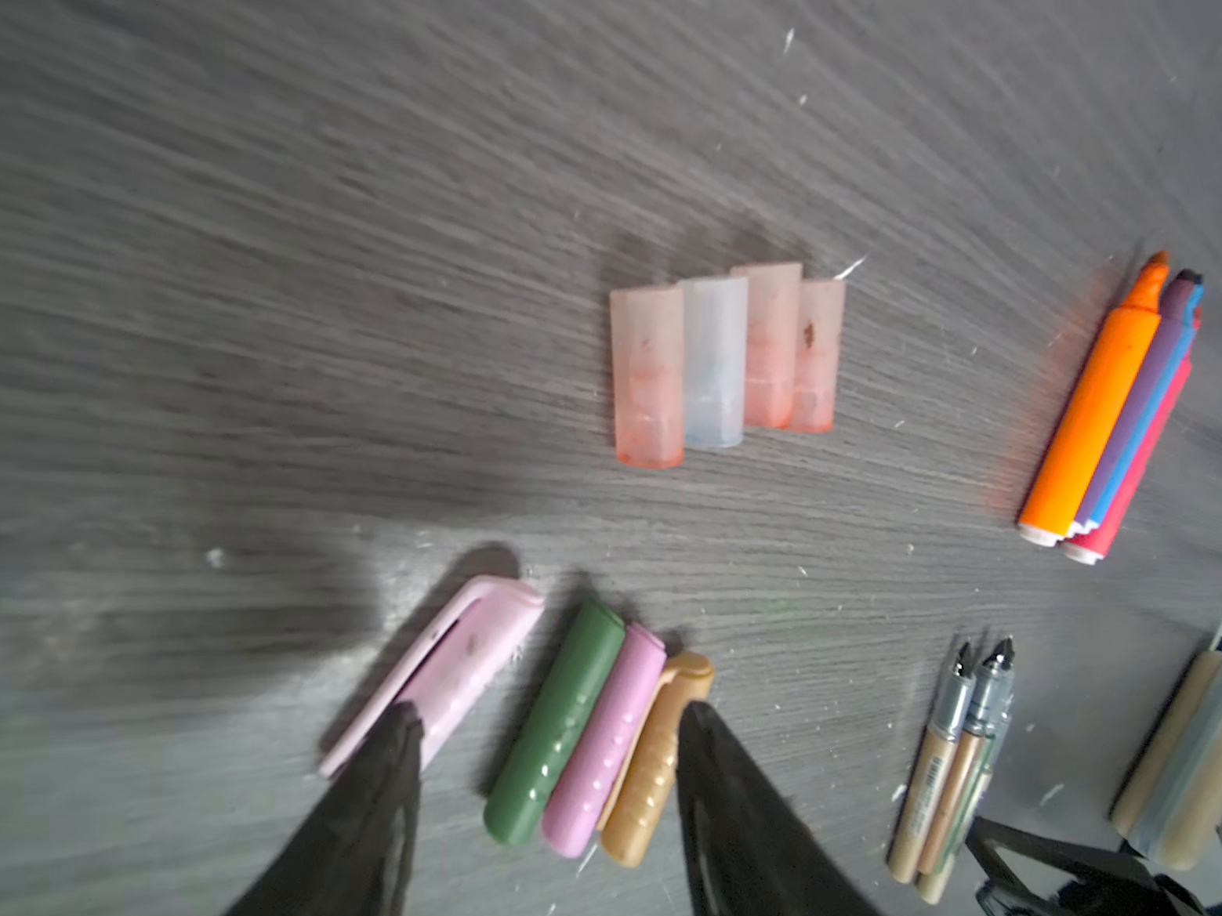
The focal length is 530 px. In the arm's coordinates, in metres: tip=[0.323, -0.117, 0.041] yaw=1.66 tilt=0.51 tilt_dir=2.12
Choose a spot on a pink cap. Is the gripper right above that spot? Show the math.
Pink cap: pixel (591, 772)
Spot straight below the gripper: (493, 665)
Offset right in the image ≈ 0.027 m
Offset up in the image ≈ -0.039 m
Image right, in the arm's axes = (cos(yaw), sin(yaw)) = (cos(1.66), sin(1.66)) = (-0.089, 0.996)
Image up, in the arm's axes = (-sin(yaw), cos(yaw)) = (-0.996, -0.089)
Move = offset right × image right + offset up × image up = 0.027 × (-0.089, 0.996) + (-0.039) × (-0.996, -0.089) = (0.036, 0.030) m
Target = tip + move = (0.323, -0.117) + (0.036, 0.030) = (0.359, -0.087) m
Distance to move = √(0.036² + 0.030²) = 0.047 m
Lined up (within 0.02 m)? 0.047 ≥ 0.02, so no
